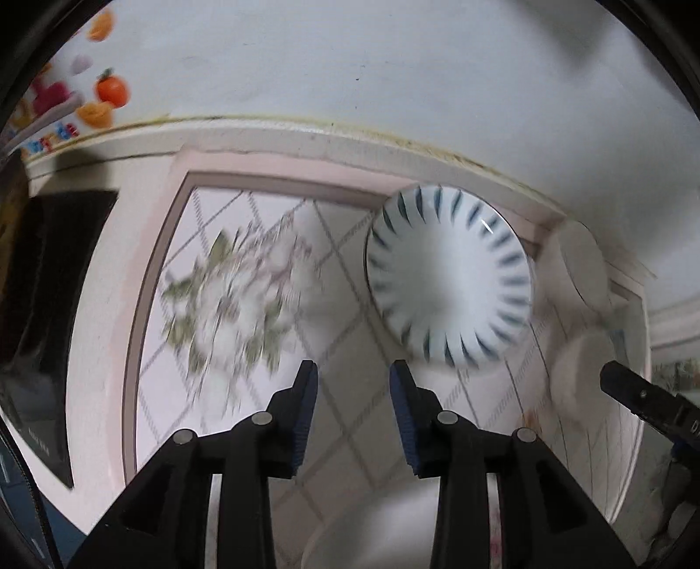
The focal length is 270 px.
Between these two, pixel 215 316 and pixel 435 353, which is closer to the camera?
pixel 215 316

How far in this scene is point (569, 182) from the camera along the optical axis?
21.1 centimetres

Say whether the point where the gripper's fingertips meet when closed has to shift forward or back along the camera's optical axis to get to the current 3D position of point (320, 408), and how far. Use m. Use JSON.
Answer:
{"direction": "forward", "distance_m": 0.073}

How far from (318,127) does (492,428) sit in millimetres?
344

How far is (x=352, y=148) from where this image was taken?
0.239 metres

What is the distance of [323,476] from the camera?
0.188m

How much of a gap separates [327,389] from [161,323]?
0.162m

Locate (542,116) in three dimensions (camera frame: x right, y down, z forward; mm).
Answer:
(169, -159, 151)

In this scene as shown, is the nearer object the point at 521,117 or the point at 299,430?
the point at 299,430

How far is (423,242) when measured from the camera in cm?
25.5

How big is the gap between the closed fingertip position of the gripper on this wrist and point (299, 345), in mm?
93

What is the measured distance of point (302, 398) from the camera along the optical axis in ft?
0.303

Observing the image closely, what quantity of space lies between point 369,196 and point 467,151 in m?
0.115

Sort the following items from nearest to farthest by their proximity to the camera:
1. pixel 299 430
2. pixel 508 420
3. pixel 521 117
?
pixel 299 430, pixel 521 117, pixel 508 420

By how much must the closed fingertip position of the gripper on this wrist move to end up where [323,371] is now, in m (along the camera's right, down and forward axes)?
(-0.022, 0.026, 0.081)

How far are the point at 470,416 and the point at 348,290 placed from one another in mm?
166

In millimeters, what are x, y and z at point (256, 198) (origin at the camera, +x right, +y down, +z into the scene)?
(-94, -97, 240)

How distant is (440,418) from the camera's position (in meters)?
0.076

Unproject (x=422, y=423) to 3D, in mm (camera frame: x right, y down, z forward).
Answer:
(23, 41, 78)

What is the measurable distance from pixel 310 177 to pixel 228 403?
22.7 centimetres

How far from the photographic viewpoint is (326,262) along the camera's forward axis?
0.770 feet

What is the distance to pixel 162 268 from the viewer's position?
0.210m

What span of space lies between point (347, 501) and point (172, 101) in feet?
1.404

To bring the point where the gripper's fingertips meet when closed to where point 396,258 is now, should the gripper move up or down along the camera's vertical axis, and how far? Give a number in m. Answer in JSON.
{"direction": "up", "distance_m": 0.070}

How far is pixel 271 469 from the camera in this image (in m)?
0.064

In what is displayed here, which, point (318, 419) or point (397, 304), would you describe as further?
point (397, 304)

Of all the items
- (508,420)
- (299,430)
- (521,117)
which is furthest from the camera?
(508,420)
